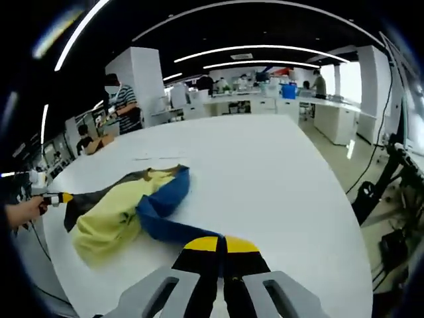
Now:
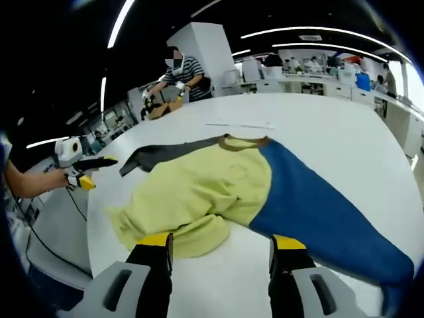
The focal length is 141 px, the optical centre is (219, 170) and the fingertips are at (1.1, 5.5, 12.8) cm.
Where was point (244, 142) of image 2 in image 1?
[161, 173]
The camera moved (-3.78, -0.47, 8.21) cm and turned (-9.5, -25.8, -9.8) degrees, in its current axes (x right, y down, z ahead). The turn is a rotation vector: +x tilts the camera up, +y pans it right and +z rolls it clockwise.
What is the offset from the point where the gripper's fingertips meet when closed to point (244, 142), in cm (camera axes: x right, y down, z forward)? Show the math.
Same point in image 1: (161, 173)
Lens distortion: too large to triangulate
Depth by eye ≈ 32.0 cm
Right of the camera ≈ 5.8 cm
Down from the camera ≈ -6.5 cm
From the fingertips = (right, down, depth) − fingertips = (5.8, -6.5, 32.0) − (1.1, 5.5, 12.8) = (4.7, -12.0, 19.2) cm
Would the fingertips close on that exact spot? no
